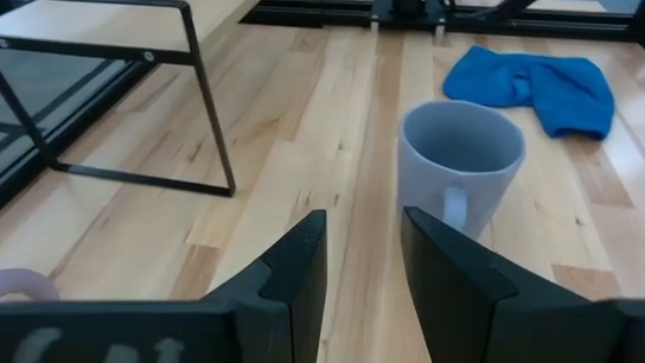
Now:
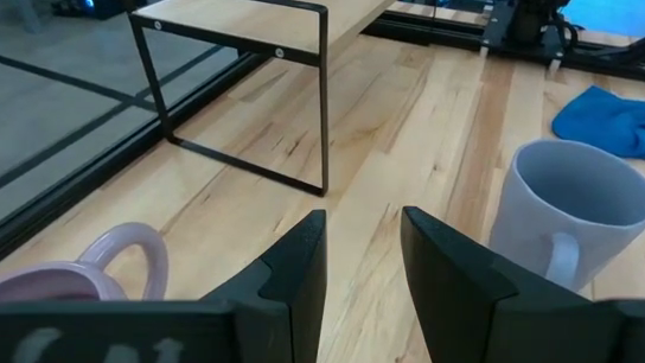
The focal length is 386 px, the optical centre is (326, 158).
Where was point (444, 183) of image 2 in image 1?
[350, 160]
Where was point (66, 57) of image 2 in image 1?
out of view
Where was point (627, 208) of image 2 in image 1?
[502, 153]
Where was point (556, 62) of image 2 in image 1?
[440, 28]
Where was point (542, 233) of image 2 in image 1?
[435, 191]
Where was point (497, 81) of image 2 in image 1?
[390, 53]
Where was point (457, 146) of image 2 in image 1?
[359, 122]
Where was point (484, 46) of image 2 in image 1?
[374, 21]
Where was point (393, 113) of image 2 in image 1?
[293, 99]
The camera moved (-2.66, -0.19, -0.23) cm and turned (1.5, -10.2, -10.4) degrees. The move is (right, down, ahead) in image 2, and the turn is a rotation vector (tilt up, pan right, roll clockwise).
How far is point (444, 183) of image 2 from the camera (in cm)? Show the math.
In image 1: (350, 160)
Lens distortion: small
Corrected for the turn = (350, 160) rotated by (-1.5, 10.2, 10.4) degrees = (418, 181)
Parallax in x = 418 − 444 = -26 px
Pixels from centre = 418 − 326 = 92 px
Depth = (focal length × move right − pixels from centre × move ahead) / parallax = (386 × (-2.66) − 92 × (-0.23)) / (-26) = (-1026.76 − (-21.16)) / (-26) = -1005.6 / (-26) = 38.7 cm
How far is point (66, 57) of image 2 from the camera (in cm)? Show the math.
In image 1: out of view, so can't triangulate
Estimated depth ≈ 251.4 cm
